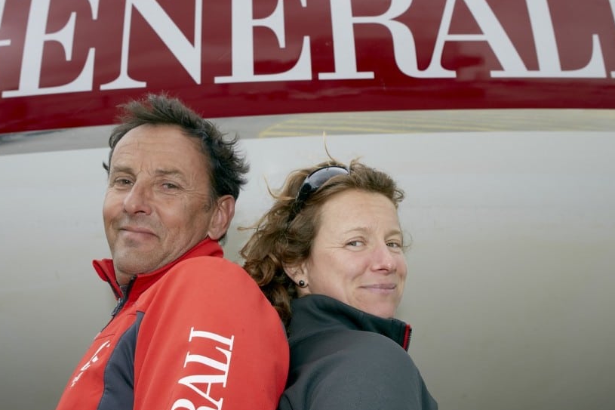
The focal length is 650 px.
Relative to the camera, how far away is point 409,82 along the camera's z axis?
6.81ft

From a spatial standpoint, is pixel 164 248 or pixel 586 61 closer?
pixel 164 248

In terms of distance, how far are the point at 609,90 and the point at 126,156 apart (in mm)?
1611

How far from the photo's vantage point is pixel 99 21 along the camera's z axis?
2112mm

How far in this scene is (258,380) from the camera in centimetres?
74

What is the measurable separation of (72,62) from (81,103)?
0.15m

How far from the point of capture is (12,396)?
7.34 ft

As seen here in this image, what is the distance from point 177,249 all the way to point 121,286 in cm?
13

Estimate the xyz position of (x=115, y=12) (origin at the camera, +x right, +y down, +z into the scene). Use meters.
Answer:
(-0.64, -0.64, 2.12)

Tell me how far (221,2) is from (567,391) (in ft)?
5.77

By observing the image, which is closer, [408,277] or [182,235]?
[182,235]

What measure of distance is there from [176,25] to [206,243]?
1203 mm

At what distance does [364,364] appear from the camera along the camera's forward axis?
757 millimetres

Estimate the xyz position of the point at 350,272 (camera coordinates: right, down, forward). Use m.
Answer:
(0.07, 0.11, 1.07)

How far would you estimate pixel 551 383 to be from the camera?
7.39 feet

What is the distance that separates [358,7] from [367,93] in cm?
31

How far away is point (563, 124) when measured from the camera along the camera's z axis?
82.7 inches

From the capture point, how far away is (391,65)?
2078 mm

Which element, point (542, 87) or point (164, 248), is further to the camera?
point (542, 87)

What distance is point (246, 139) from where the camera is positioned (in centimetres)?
203

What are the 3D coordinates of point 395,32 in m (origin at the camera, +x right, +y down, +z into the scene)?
(0.28, -0.56, 2.11)
